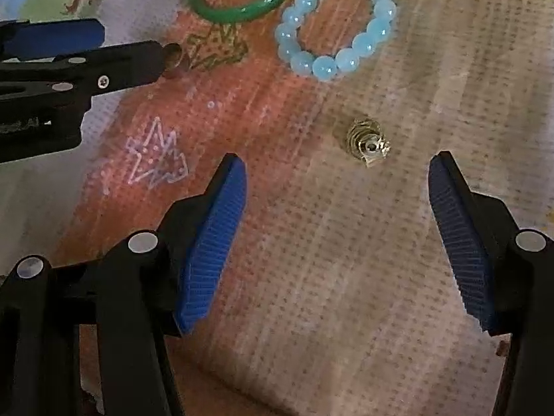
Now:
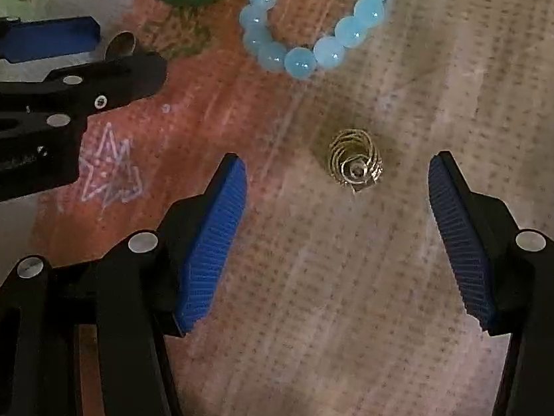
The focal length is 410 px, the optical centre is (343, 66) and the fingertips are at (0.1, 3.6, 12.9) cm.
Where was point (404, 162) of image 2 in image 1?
[406, 142]
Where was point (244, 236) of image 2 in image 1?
[278, 204]
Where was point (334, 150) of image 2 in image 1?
[351, 134]
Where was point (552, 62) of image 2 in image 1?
[520, 67]
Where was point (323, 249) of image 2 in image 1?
[342, 211]
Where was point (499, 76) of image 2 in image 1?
[479, 77]
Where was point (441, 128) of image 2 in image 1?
[434, 117]
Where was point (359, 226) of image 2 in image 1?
[370, 192]
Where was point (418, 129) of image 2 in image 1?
[416, 118]
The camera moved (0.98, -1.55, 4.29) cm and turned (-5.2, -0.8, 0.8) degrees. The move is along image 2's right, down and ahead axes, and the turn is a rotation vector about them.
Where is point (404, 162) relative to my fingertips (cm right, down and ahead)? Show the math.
In image 1: (406, 142)
Lens distortion: small
With the camera's turn undone = (406, 142) rotated by (5.2, 0.8, -0.8) degrees = (412, 103)
Disparity in y = 103 - 162 = -59 px
Pixels from centre = 103 - 66 = 37 px
Depth = (focal length * move down - pixels from centre * move ahead) / disparity = (410 * (-1.55) - 37 * 4.29) / (-59) = (-635.5 - 158.73) / (-59) = -794.23 / (-59) = 13.5 cm
Right of the camera = (x - centre x) * depth / focal length = (404 - 343) * 13.5 / 410 = 2.0 cm
Down from the camera = (y - centre y) * depth / focal length = (162 - 66) * 13.5 / 410 = 3.2 cm
From the fingertips = (right, down, depth) - fingertips = (2.0, 3.2, 13.5) - (0.1, 3.6, 12.9) = (1.9, -0.4, 0.6) cm
Would the fingertips close on that exact spot? maybe
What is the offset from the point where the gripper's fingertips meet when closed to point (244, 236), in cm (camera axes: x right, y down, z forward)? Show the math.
In image 1: (278, 204)
Lens distortion: too large to triangulate
Depth ~ 13.3 cm
Right of the camera ~ -3.5 cm
Down from the camera ~ 6.0 cm
From the fingertips = (right, down, depth) - fingertips = (-3.5, 6.0, 13.3) - (0.1, 3.6, 12.9) = (-3.6, 2.4, 0.4) cm
Would the fingertips close on that exact spot? no
